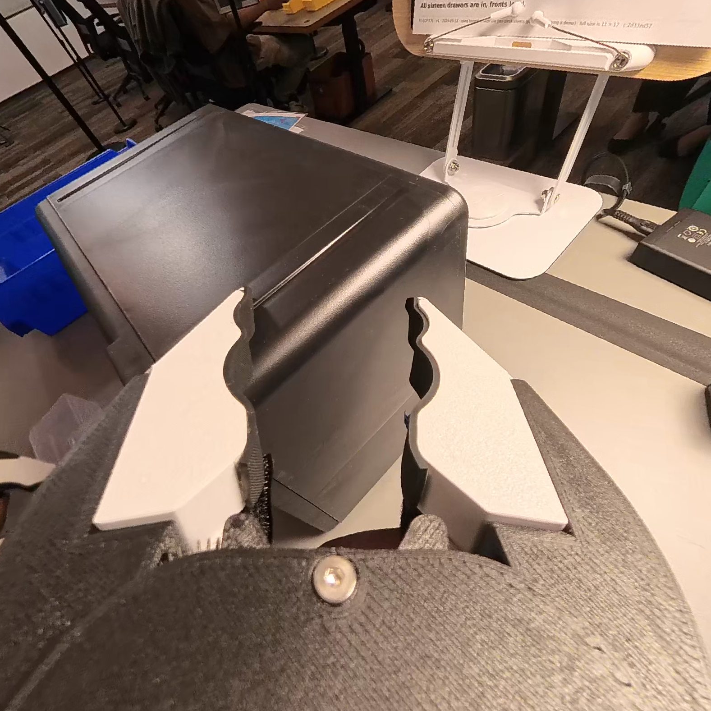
> How far is point (35, 286) from me, looking through this camera?
[1] 17.2 inches
[2] 37.5 inches
1
> From the viewpoint of this shot, is point (563, 29) under 30 inches away?
[1] Yes
[2] No
1
> Which one is closer up, point (351, 340) or point (709, 32)?
[1] point (709, 32)
[2] point (351, 340)
2
> Which is nearest the camera out of point (690, 61) and point (11, 160)?
[1] point (11, 160)
[2] point (690, 61)
2
> i need the depth for point (120, 486)
[1] 1.7 inches
[2] 2.5 inches
2
> distance point (11, 160) and point (35, 286)
[1] 137.3 inches
[2] 194.4 inches
2
